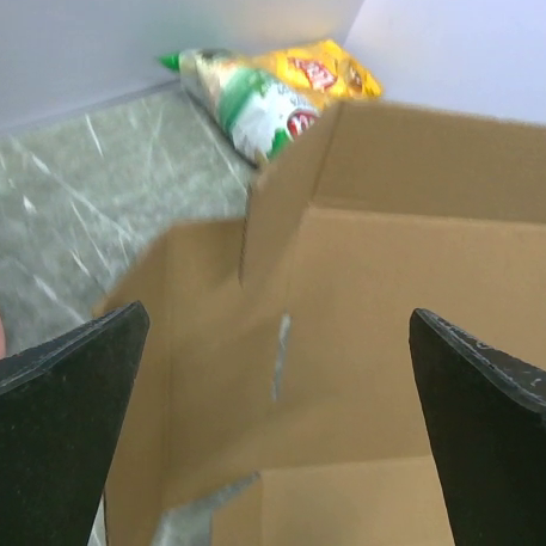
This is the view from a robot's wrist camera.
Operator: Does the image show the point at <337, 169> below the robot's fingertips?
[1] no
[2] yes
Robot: 1
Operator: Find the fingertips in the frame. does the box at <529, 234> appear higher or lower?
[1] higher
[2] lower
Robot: 1
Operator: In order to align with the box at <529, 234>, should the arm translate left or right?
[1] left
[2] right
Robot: 2
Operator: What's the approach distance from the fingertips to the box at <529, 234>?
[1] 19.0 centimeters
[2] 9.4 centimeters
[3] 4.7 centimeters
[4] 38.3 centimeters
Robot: 2
